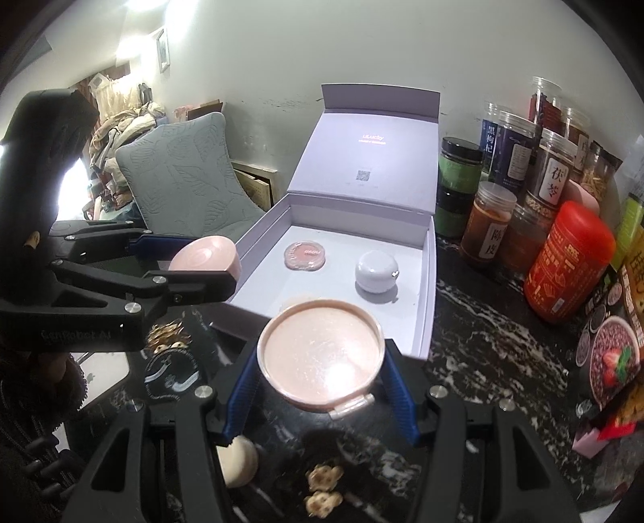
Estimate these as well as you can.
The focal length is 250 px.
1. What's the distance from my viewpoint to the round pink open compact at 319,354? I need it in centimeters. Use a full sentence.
The round pink open compact at 319,354 is at a depth of 11.0 cm.
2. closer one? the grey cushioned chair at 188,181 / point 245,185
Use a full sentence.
Between the grey cushioned chair at 188,181 and point 245,185, the one more in the foreground is the grey cushioned chair at 188,181.
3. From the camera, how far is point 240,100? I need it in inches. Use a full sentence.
Measured from the camera, point 240,100 is 30.7 in away.
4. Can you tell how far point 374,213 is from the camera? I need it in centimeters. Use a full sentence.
From the viewpoint of this photo, point 374,213 is 34.8 cm away.
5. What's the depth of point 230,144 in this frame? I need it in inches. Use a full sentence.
From the lens, point 230,144 is about 39.9 in away.
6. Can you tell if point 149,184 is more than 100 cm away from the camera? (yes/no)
no
